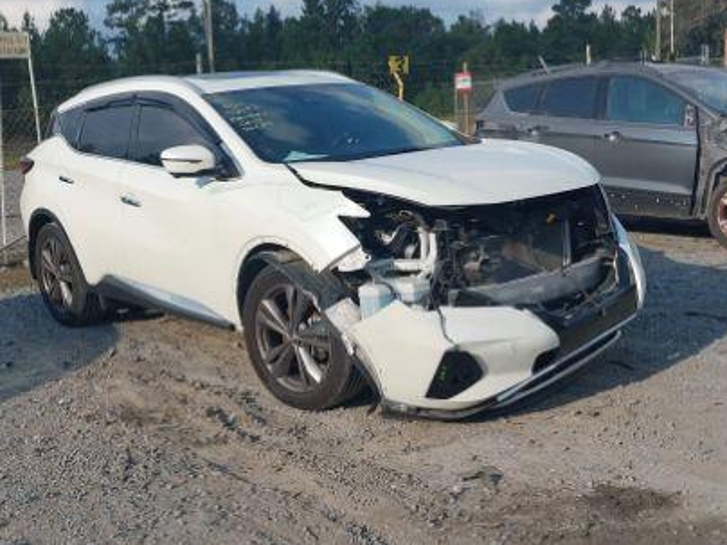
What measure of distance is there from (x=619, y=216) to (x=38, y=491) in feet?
25.4

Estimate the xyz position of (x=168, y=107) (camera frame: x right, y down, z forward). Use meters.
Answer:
(-1.23, -1.04, 7.22)

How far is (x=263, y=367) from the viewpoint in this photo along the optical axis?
6199mm

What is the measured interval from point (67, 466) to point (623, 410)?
2780 millimetres

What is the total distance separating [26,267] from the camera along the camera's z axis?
11.5 m

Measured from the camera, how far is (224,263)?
6441 millimetres

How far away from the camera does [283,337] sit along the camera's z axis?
6.07 meters

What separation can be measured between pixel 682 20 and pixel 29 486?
51.0 metres

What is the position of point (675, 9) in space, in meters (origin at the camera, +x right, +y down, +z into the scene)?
(13.98, -11.75, 52.07)

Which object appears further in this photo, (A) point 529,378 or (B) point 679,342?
(B) point 679,342

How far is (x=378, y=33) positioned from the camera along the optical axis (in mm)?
65708

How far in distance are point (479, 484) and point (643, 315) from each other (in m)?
3.20

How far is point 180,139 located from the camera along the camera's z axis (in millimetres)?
7019

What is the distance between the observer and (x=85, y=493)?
5081 millimetres

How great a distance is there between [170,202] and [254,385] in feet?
4.03

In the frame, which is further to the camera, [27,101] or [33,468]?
[27,101]

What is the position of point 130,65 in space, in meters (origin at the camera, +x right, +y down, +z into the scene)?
(-8.67, -7.69, 42.82)

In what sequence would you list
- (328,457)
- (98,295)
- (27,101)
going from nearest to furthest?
(328,457) → (98,295) → (27,101)

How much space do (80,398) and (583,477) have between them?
10.2ft

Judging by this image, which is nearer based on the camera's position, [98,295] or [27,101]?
[98,295]

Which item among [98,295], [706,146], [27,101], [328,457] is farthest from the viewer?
[27,101]

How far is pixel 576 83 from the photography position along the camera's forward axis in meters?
11.8

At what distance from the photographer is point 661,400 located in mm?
5963
